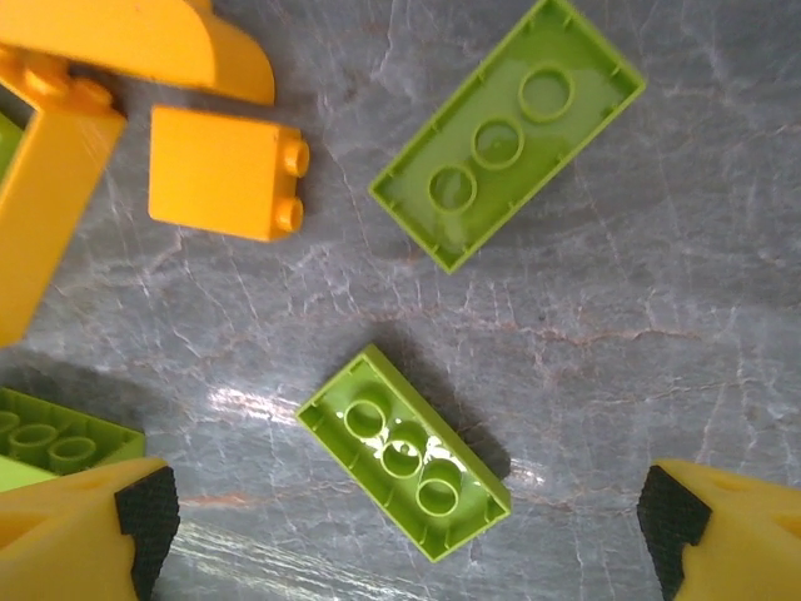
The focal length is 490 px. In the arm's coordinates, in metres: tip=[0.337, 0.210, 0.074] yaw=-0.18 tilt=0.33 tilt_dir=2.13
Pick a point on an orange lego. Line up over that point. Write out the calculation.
Orange lego: pixel (223, 172)
Spot straight below the gripper: (450, 371)
Error right in the image ≈ -0.062 m
Error up in the image ≈ 0.059 m
Image right, in the arm's axes = (cos(yaw), sin(yaw)) = (cos(-0.18), sin(-0.18)) = (0.984, -0.179)
Image up, in the arm's axes = (-sin(yaw), cos(yaw)) = (0.179, 0.984)
Move = error right × image right + error up × image up = -0.062 × (0.984, -0.179) + 0.059 × (0.179, 0.984) = (-0.050, 0.069) m
Target = tip + move = (0.337, 0.210) + (-0.050, 0.069) = (0.287, 0.279) m
Length of the move = √((-0.050)² + 0.069²) = 0.085 m
Lined up already (within 0.02 m)? 0.085 ≥ 0.02, so no
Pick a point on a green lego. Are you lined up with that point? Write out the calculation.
Green lego: pixel (555, 82)
Spot straight below the gripper: (450, 371)
Error right in the image ≈ 0.026 m
Error up in the image ≈ 0.081 m
Image right, in the arm's axes = (cos(yaw), sin(yaw)) = (cos(-0.18), sin(-0.18)) = (0.984, -0.179)
Image up, in the arm's axes = (-sin(yaw), cos(yaw)) = (0.179, 0.984)
Move = error right × image right + error up × image up = 0.026 × (0.984, -0.179) + 0.081 × (0.179, 0.984) = (0.040, 0.075) m
Target = tip + move = (0.337, 0.210) + (0.040, 0.075) = (0.377, 0.285) m
Length of the move = √(0.040² + 0.075²) = 0.085 m
Lined up (within 0.02 m)? 0.085 ≥ 0.02, so no
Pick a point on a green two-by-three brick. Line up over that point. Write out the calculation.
Green two-by-three brick: pixel (48, 441)
Spot straight below the gripper: (450, 371)
Error right in the image ≈ -0.135 m
Error up in the image ≈ -0.030 m
Image right, in the arm's axes = (cos(yaw), sin(yaw)) = (cos(-0.18), sin(-0.18)) = (0.984, -0.179)
Image up, in the arm's axes = (-sin(yaw), cos(yaw)) = (0.179, 0.984)
Move = error right × image right + error up × image up = -0.135 × (0.984, -0.179) + (-0.030) × (0.179, 0.984) = (-0.138, -0.005) m
Target = tip + move = (0.337, 0.210) + (-0.138, -0.005) = (0.199, 0.205) m
Length of the move = √((-0.138)² + (-0.005)²) = 0.138 m
Lined up already (within 0.02 m)? 0.138 ≥ 0.02, so no
